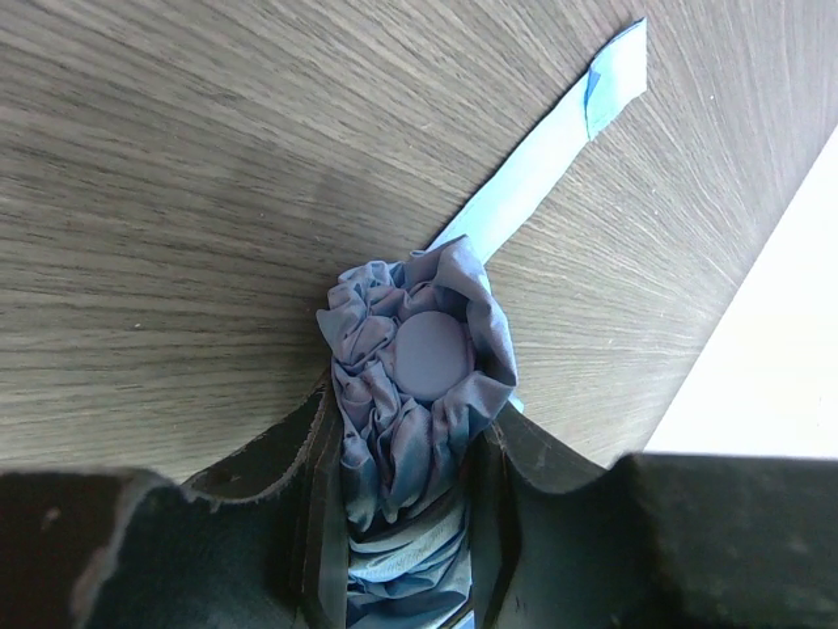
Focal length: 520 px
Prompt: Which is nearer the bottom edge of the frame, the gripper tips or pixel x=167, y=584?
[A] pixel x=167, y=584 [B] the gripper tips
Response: [A]

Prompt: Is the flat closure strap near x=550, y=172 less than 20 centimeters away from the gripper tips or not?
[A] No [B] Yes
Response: [B]

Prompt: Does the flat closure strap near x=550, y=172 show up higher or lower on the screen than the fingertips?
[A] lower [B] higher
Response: [B]

